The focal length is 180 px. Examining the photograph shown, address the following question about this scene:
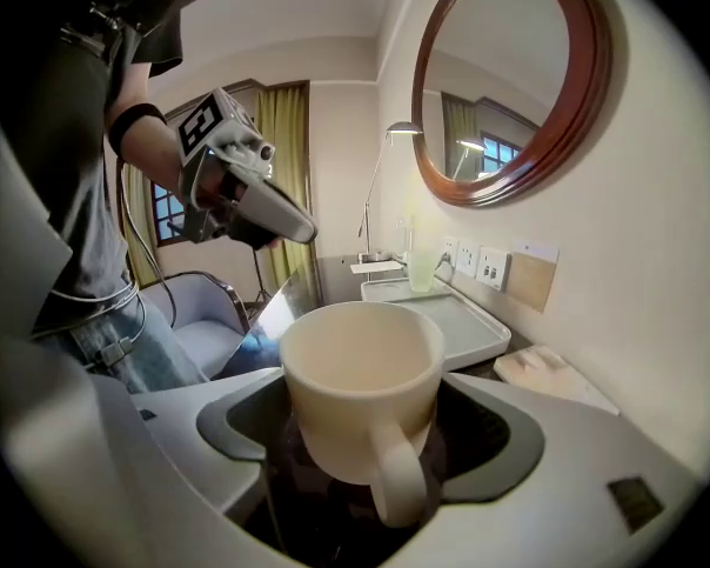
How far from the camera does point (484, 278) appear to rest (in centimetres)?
37.5

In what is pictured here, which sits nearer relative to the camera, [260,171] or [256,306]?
[260,171]

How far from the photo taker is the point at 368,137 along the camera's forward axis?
1.221m

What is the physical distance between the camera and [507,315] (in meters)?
0.310

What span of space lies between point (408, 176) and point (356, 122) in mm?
916

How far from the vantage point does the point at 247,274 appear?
1.766 metres

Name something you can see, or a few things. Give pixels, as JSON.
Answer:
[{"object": "cream cup", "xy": [359, 383]}]

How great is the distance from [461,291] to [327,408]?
0.540 meters

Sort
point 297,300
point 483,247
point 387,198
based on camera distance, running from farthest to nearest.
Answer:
point 387,198 → point 297,300 → point 483,247

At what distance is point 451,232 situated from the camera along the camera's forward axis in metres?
0.512

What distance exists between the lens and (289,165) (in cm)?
130.1

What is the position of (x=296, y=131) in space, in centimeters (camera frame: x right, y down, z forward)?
(-50.6, -128.3, 117.7)

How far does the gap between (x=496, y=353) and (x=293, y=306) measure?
0.453 metres

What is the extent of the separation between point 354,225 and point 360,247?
0.669 ft

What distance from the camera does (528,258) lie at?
9.92 inches

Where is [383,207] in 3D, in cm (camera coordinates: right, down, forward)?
(22.9, -61.9, 134.3)

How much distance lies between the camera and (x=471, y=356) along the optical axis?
21.6 cm

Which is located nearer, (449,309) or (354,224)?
(449,309)
